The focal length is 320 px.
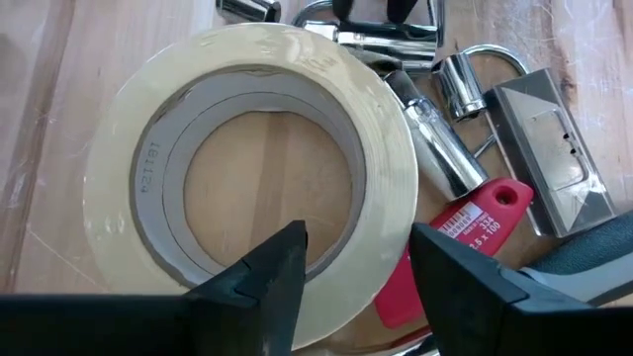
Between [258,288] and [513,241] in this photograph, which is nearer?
[258,288]

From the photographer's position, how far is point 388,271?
0.335 ft

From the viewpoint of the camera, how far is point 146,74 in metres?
0.115

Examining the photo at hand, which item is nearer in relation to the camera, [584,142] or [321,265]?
[321,265]

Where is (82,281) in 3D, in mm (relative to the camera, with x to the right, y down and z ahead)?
(-105, 45, 140)

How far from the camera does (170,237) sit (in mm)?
117

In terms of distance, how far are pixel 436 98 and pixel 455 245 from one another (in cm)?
8.7

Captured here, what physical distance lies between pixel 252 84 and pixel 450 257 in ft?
0.307

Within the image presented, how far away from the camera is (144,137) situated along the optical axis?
11.1 cm

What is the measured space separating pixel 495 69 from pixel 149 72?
14.9cm

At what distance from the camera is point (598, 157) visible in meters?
0.142

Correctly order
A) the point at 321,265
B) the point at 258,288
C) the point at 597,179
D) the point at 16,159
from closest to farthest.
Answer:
the point at 258,288, the point at 321,265, the point at 597,179, the point at 16,159

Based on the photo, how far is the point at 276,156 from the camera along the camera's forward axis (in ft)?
0.481

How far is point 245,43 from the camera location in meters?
0.116

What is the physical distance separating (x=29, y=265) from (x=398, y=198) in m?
0.164

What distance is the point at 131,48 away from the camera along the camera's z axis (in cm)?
15.9

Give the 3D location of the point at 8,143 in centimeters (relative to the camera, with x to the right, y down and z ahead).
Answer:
(-15.0, -1.8, 15.3)

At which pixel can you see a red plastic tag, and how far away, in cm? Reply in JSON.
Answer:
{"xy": [465, 232], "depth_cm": 12.1}
